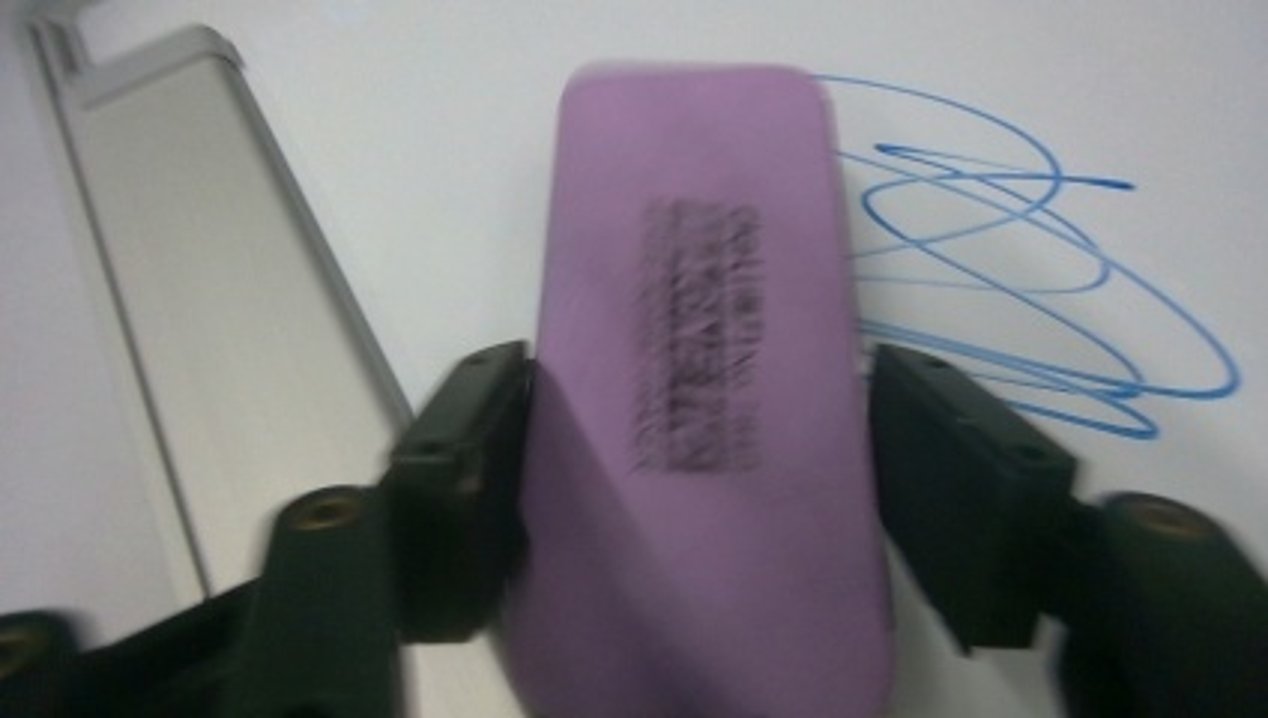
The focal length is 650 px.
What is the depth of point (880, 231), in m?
0.14
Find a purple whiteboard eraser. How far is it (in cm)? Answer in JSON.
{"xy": [698, 605], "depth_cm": 7.9}
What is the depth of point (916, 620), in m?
0.11
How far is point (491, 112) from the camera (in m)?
0.17
